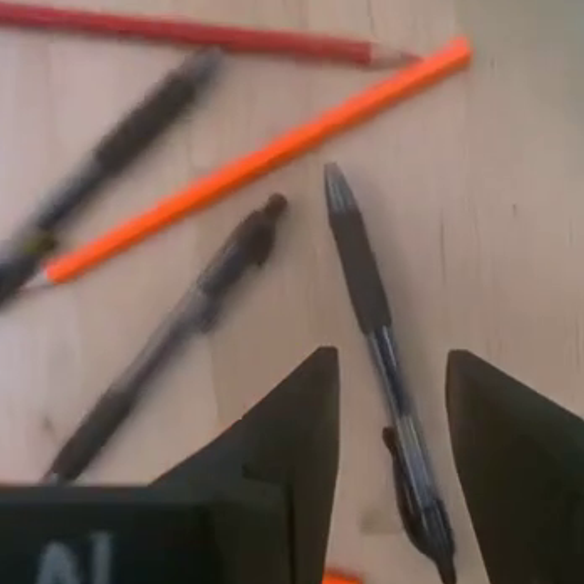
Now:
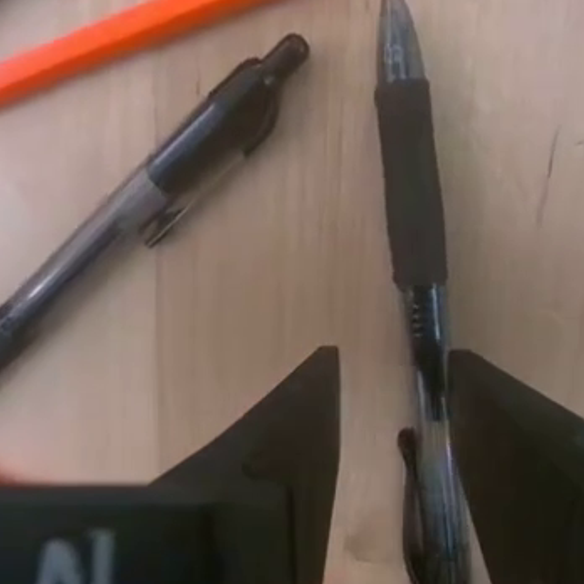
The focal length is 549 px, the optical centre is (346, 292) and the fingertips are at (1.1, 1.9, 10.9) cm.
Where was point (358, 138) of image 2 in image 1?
[323, 249]
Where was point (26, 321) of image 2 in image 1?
[126, 397]
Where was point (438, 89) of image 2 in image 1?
[365, 209]
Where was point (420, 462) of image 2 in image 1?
[399, 449]
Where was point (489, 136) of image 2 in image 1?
[403, 228]
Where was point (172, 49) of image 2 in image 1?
[204, 214]
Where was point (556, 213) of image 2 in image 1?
[453, 270]
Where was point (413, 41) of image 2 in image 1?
[345, 185]
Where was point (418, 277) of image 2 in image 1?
[374, 323]
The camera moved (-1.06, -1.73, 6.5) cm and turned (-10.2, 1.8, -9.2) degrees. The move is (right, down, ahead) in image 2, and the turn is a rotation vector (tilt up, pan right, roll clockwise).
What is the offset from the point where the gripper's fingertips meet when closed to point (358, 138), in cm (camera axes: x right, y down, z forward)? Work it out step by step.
Match in image 1: (323, 249)
Lens distortion: small
Corrected for the turn = (323, 249) rotated by (10.2, -1.8, 9.2) degrees = (320, 144)
Parallax in x = 320 - 358 = -38 px
Pixels from centre = 320 - 346 = -26 px
Depth = (focal length × move right - pixels from centre × move ahead) / parallax = (549 × (-1.06) - (-26) × 6.5) / (-38) = (-581.94 - (-169)) / (-38) = -412.94 / (-38) = 10.9 cm
Right of the camera = (x - centre x) × depth / focal length = (358 - 346) × 10.9 / 549 = 0.2 cm
Down from the camera = (y - centre y) × depth / focal length = (138 - 292) × 10.9 / 549 = -3.1 cm
From the fingertips = (right, down, depth) - fingertips = (0.2, -3.1, 10.9) - (1.1, 1.9, 10.9) = (-0.9, -5.0, 0.0) cm
Is that point where the fingertips would close? no
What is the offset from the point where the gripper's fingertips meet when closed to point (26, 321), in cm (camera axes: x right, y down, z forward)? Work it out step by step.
Match in image 1: (126, 397)
Lens distortion: small
Corrected for the turn = (126, 397) rotated by (10.2, -1.8, 9.2) degrees = (102, 261)
Parallax in x = 102 - 26 = 76 px
Pixels from centre = 102 - 346 = -244 px
Depth = (focal length × move right - pixels from centre × move ahead) / parallax = (549 × (-1.06) - (-244) × 6.5) / 76 = (-581.94 - (-1586)) / 76 = 1004.06 / 76 = 13.2 cm
Right of the camera = (x - centre x) × depth / focal length = (26 - 346) × 13.2 / 549 = -7.7 cm
Down from the camera = (y - centre y) × depth / focal length = (321 - 292) × 13.2 / 549 = 0.7 cm
From the fingertips = (right, down, depth) - fingertips = (-7.7, 0.7, 13.2) - (1.1, 1.9, 10.9) = (-8.8, -1.2, 2.3) cm
Is that point where the fingertips would close? no
